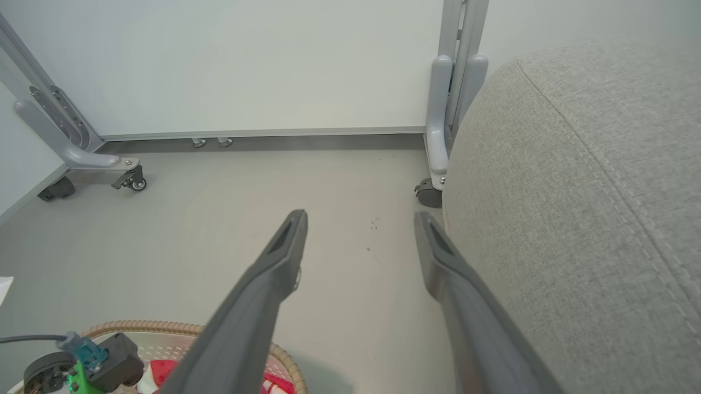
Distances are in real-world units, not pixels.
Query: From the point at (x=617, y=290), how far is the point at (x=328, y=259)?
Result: Roughly 42.3 cm.
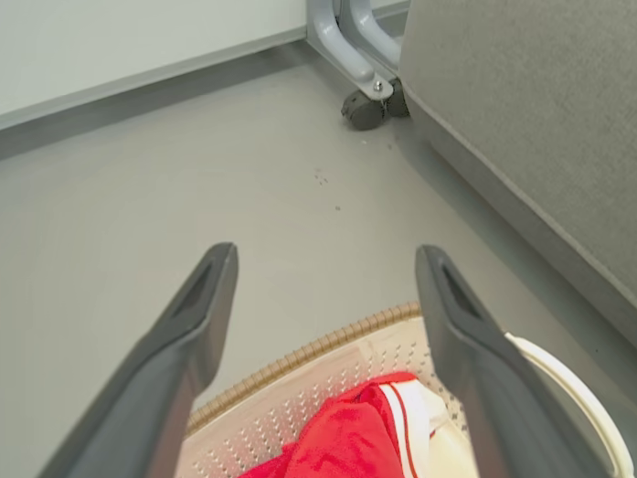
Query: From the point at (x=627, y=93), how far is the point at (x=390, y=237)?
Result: Roughly 29.5 cm.
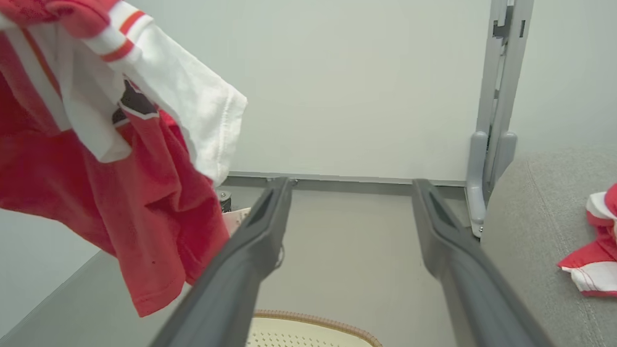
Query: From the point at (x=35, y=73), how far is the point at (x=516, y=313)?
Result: Roughly 20.2 cm.
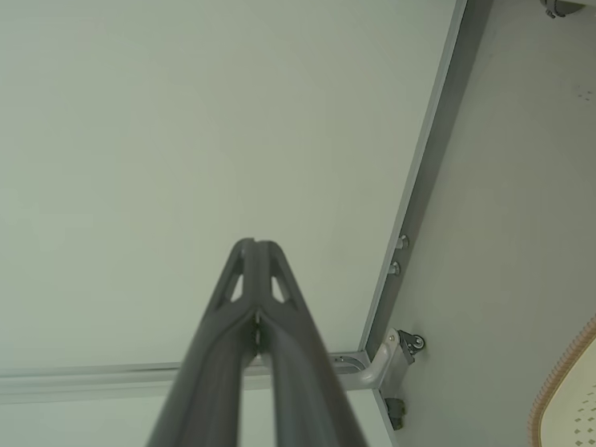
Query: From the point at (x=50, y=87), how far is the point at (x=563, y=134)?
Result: Roughly 81.9 cm.
